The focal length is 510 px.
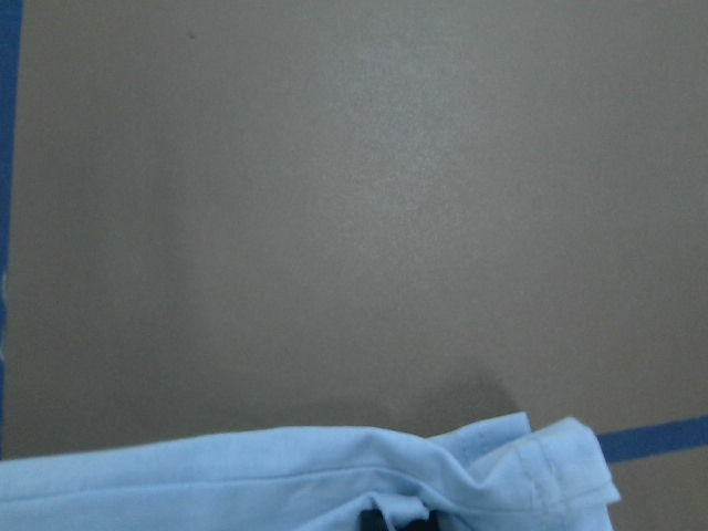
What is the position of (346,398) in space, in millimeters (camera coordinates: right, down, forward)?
(-3, 47, 177)

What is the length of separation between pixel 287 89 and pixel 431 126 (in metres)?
0.063

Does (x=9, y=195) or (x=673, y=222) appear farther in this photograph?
(x=673, y=222)

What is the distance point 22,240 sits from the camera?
0.185 metres

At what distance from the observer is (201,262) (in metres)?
0.188

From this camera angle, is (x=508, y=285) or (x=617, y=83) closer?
(x=508, y=285)

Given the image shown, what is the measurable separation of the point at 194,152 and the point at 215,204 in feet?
0.080

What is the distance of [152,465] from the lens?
0.160 meters

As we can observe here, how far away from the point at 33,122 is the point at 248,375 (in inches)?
5.19

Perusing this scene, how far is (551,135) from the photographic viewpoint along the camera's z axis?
0.726ft

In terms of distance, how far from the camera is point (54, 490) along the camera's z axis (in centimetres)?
15.3

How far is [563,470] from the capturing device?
0.478 ft

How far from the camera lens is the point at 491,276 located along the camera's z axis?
19.7 cm

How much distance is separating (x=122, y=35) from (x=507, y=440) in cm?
22.0

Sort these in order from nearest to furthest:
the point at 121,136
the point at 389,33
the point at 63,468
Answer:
the point at 63,468, the point at 121,136, the point at 389,33

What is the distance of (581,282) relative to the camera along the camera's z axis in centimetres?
20.0

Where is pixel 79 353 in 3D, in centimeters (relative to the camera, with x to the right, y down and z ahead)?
(-9.4, 3.1, 17.4)

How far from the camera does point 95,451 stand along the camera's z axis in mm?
162

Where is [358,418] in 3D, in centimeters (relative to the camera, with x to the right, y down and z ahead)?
(0.1, 5.3, 17.6)

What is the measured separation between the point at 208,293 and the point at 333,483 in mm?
78

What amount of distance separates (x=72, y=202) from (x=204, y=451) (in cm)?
10.5

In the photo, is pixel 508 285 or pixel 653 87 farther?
pixel 653 87

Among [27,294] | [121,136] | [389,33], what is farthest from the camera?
[389,33]
